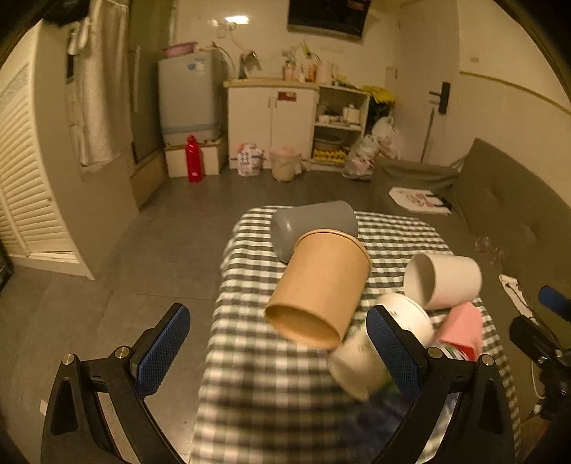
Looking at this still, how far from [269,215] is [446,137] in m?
1.482

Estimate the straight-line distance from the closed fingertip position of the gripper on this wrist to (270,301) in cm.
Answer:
4.4

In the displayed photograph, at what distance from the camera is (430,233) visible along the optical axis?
360 millimetres

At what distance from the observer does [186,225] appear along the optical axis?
117.6 centimetres

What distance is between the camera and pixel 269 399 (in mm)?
152

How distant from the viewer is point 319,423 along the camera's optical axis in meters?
0.135

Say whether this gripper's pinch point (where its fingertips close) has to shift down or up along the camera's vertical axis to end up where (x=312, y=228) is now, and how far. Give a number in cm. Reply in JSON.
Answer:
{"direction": "up", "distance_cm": 5.4}

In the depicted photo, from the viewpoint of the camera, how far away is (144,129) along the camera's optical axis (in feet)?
4.000

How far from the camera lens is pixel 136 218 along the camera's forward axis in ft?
3.968

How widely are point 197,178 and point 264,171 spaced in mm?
574

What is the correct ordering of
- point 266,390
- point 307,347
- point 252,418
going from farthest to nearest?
1. point 307,347
2. point 266,390
3. point 252,418

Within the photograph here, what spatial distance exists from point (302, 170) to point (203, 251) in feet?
4.030

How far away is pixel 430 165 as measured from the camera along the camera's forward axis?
93.9 cm

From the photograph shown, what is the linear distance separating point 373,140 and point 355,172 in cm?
35.9

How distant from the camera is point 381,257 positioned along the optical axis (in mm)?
300

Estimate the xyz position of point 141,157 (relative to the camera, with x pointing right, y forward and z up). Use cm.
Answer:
(-98.5, 126.9, 63.1)

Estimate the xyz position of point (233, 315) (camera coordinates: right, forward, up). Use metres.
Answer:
(-0.046, 0.217, -0.074)

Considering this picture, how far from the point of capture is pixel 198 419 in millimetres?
131

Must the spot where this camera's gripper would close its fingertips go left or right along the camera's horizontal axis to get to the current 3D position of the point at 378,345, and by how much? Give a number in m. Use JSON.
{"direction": "right", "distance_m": 0.049}

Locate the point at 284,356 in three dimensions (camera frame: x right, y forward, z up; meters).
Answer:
(0.007, 0.185, -0.105)

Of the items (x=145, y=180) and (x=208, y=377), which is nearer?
(x=208, y=377)

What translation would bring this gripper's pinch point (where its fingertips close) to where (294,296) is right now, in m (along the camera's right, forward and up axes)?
(0.013, 0.030, -0.004)

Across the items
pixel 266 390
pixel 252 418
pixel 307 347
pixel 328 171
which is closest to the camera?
pixel 252 418

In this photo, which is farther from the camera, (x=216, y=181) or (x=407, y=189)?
(x=216, y=181)

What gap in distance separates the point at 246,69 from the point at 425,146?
1.656m

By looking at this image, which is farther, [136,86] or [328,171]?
[328,171]

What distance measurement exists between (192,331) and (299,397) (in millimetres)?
661
